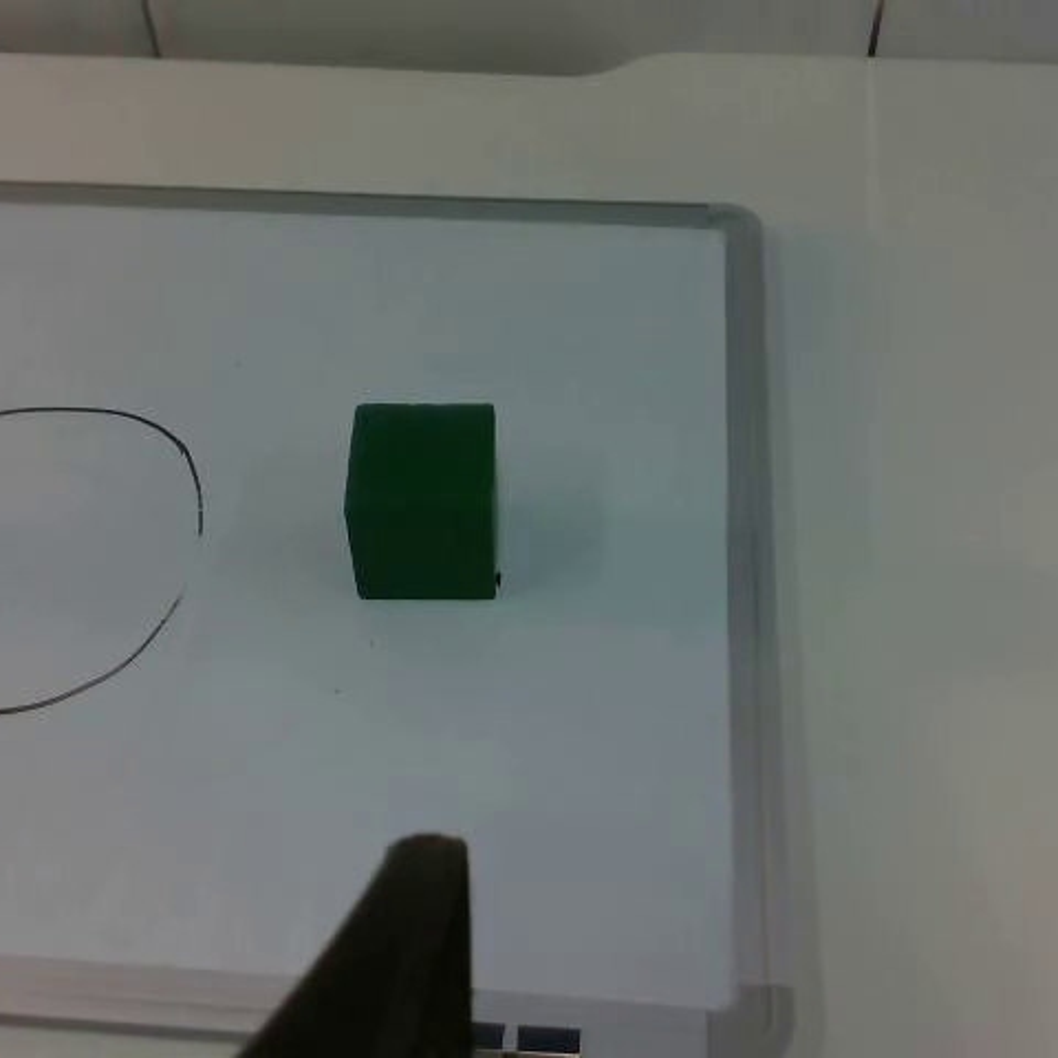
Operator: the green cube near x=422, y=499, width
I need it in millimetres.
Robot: 49mm
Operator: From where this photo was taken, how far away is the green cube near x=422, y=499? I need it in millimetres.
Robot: 432mm
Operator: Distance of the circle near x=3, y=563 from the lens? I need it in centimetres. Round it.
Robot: 49cm
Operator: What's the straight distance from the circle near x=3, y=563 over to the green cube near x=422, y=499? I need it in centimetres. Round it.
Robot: 17cm
